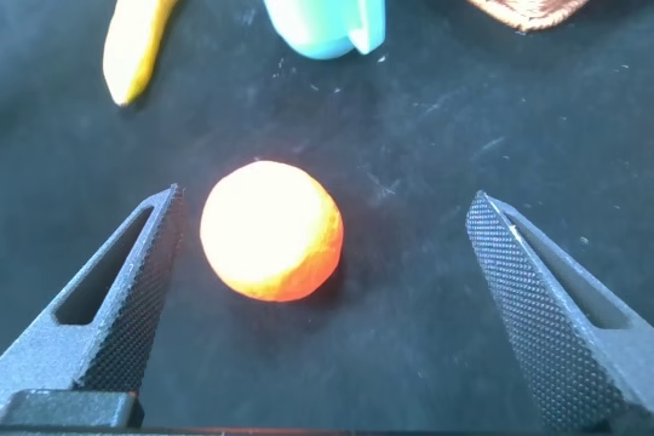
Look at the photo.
The breadth of the orange is about 71 millimetres.
